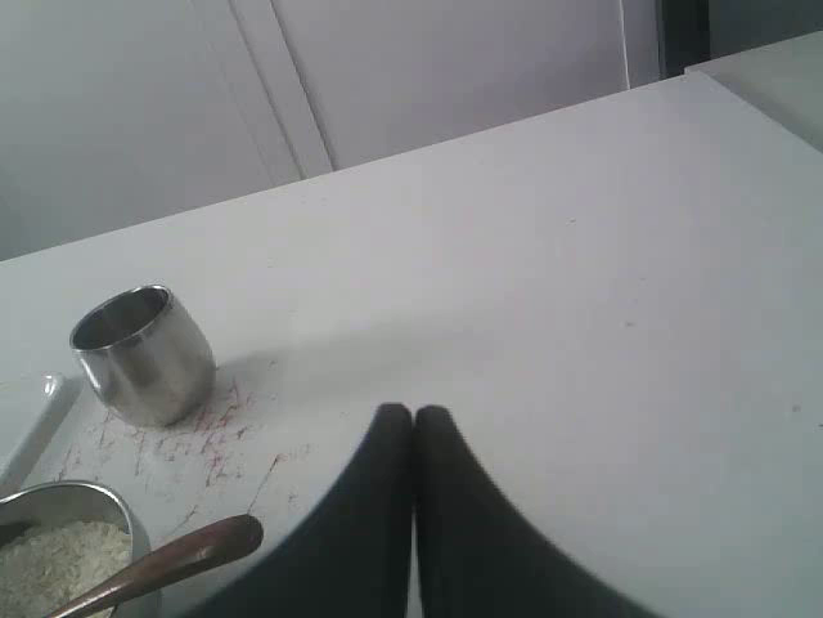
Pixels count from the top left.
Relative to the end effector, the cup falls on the left.
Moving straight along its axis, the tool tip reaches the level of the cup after 10.0 inches.
